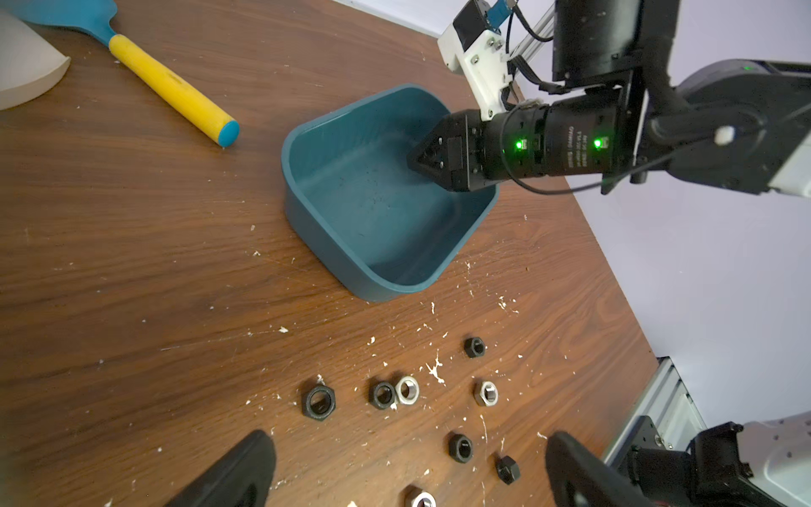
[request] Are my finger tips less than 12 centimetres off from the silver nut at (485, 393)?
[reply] No
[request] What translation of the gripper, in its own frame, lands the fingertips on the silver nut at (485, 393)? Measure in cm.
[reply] 9 centimetres to the right, 17 centimetres down and 17 centimetres forward
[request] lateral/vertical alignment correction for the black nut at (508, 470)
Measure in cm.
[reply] 10 centimetres to the right and 20 centimetres down
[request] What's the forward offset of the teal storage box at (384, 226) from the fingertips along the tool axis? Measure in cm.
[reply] 25 centimetres
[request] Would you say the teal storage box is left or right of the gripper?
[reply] Left
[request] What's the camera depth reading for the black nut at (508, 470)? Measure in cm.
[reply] 28 centimetres
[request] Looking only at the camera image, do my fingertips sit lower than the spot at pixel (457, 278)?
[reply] Yes
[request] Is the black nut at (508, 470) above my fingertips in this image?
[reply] No
